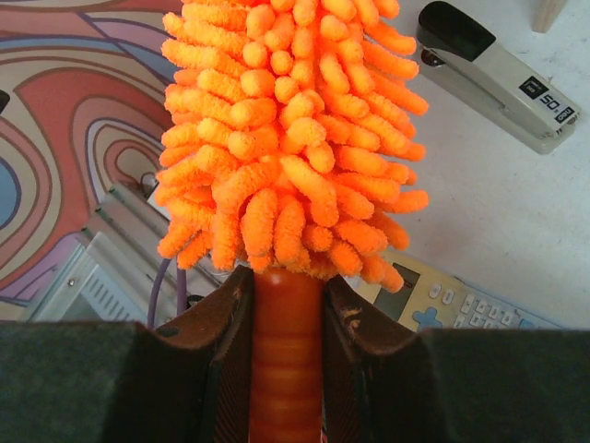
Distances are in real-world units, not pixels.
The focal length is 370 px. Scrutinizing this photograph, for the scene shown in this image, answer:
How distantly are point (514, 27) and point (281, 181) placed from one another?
1.119 feet

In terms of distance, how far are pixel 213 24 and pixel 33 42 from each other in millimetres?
315

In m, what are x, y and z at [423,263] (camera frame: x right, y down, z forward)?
(0.106, 0.031, 0.298)

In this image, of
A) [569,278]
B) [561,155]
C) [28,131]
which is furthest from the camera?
[28,131]

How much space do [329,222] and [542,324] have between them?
22.2 centimetres

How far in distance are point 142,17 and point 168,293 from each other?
0.296 meters

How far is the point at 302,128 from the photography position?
4.08 inches

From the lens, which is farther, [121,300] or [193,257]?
[121,300]

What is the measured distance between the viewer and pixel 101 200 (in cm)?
45.7

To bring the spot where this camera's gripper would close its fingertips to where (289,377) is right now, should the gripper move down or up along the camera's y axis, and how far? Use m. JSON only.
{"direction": "down", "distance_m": 0.028}

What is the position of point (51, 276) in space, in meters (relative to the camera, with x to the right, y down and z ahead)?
(-0.301, 0.063, 0.449)

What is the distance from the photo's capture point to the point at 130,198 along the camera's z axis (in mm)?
444

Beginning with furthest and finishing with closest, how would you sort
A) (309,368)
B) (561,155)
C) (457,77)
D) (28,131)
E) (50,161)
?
(50,161) > (28,131) > (457,77) > (561,155) > (309,368)

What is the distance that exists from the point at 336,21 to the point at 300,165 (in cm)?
5.1

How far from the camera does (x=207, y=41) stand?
114mm

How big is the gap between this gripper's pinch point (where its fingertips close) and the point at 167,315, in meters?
0.263

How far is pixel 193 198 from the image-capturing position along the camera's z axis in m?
0.113

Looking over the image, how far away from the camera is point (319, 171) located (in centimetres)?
10.6

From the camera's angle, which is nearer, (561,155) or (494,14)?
(561,155)

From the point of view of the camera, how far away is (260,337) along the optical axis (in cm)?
11.3

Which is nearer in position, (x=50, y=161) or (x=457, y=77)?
(x=457, y=77)

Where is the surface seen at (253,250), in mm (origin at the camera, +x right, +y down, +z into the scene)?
(-11, 7, 99)

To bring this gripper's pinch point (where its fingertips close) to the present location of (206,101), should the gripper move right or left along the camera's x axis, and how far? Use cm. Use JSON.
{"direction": "left", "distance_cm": 2.4}

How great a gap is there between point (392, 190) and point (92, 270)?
0.415 meters

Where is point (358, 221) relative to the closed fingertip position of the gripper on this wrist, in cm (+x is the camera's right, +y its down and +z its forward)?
(2.1, -1.9, -3.7)

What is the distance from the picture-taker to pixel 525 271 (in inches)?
10.65

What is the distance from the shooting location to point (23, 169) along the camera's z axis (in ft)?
1.215
